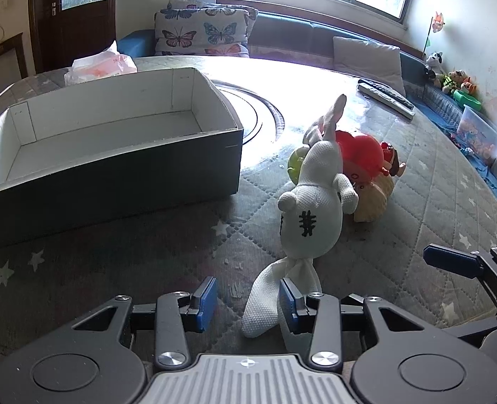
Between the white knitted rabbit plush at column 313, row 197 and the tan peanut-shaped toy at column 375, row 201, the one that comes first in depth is the white knitted rabbit plush.
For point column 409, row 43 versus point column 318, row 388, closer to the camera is point column 318, row 388.
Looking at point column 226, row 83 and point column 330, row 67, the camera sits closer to point column 226, row 83.
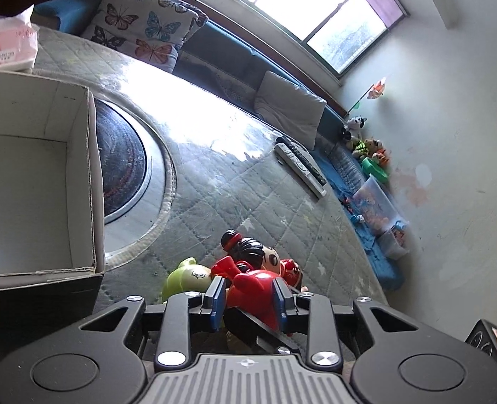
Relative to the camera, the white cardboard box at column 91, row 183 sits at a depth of 13.7cm.
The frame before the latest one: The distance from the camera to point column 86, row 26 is 150.9cm.
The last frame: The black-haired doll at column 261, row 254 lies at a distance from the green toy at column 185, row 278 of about 7.9cm.
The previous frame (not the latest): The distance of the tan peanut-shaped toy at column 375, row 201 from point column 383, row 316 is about 17.4cm.
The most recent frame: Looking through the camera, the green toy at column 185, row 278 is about 17.3cm away.
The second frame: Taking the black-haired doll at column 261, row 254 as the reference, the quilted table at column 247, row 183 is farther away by 18.2cm.
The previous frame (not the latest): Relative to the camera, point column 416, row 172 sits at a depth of 34.8cm.
